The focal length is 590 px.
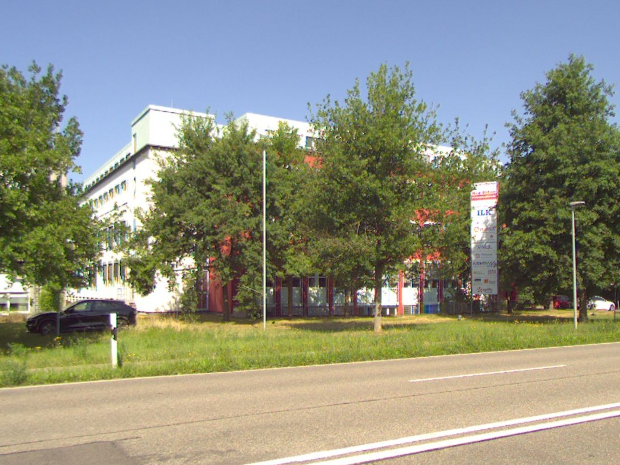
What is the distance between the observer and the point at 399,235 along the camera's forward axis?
2328 centimetres

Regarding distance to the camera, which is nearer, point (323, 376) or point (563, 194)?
point (323, 376)

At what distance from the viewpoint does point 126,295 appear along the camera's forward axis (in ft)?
162

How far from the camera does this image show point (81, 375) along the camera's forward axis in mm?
9967

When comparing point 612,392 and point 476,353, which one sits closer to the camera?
point 612,392

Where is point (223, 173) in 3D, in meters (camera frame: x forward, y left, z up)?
(35.59, 5.22, 3.40)

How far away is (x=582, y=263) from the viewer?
29841 millimetres

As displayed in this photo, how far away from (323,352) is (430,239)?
36.4 ft

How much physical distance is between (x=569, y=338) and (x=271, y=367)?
1041cm

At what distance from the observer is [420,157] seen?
24.4 meters

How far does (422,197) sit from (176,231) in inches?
639

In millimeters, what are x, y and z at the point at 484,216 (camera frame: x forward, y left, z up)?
(42631, -12656, 1066)

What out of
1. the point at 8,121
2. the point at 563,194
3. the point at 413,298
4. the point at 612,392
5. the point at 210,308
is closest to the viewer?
the point at 612,392

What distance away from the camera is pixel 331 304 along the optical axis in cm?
4920

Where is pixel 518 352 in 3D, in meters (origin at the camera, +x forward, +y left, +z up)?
(12.98, -4.67, -2.59)

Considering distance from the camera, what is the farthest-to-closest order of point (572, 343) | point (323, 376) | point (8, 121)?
point (8, 121) → point (572, 343) → point (323, 376)

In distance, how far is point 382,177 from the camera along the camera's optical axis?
22677mm

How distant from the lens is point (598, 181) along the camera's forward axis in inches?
1155

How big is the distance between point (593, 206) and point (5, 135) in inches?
1072

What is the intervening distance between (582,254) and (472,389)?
82.0ft

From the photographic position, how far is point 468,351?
44.1ft

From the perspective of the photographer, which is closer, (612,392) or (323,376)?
(612,392)

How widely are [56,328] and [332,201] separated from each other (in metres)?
12.8
